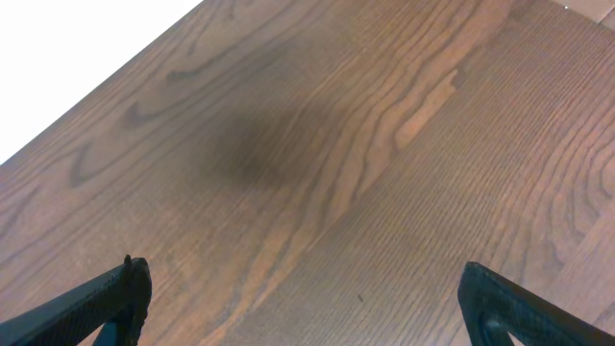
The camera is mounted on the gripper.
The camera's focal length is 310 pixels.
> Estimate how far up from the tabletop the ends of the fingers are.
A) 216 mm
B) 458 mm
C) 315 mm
A
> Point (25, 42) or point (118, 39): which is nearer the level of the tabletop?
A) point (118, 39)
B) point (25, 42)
A
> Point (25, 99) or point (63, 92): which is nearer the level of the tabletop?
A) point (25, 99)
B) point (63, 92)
B
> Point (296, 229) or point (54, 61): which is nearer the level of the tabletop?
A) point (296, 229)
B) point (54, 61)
A
